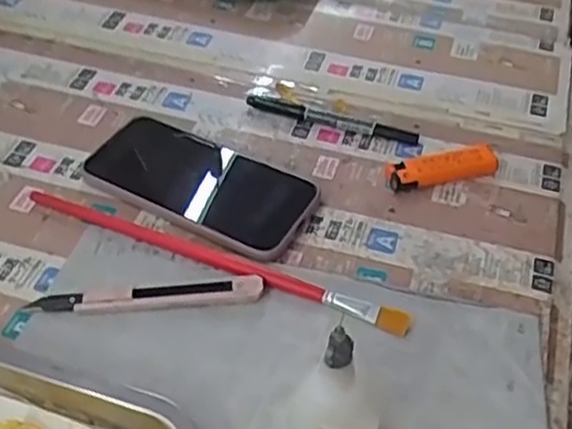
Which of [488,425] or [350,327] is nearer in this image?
[488,425]

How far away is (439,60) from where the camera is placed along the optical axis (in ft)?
2.047

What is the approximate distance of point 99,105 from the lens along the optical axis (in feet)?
1.916

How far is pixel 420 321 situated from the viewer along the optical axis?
1.406 feet

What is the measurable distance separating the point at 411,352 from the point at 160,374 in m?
0.145

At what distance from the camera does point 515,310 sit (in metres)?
0.437

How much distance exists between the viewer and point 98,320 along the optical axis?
430 millimetres

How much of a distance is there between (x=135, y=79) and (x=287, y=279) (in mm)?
262

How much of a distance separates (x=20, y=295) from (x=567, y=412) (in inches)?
13.20

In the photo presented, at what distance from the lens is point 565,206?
0.503m

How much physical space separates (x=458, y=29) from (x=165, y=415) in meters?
0.465

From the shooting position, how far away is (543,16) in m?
0.745

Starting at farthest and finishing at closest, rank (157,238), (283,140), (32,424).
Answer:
(283,140) → (157,238) → (32,424)

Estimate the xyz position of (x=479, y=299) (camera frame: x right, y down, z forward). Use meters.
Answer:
(0.122, 0.053, 0.443)

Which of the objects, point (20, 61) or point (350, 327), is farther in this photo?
point (20, 61)

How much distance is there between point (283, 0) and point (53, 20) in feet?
0.710

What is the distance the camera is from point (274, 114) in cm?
57.6

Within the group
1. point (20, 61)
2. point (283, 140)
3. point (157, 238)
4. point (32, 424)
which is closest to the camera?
point (32, 424)

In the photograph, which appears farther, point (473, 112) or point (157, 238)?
point (473, 112)

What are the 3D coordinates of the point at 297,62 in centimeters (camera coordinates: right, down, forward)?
(1.0, -13.4, 63.0)

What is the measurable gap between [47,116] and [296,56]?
0.219m

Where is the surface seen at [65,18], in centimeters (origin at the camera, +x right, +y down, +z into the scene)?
(-20.8, -18.5, 68.0)

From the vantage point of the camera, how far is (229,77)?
61.4 cm
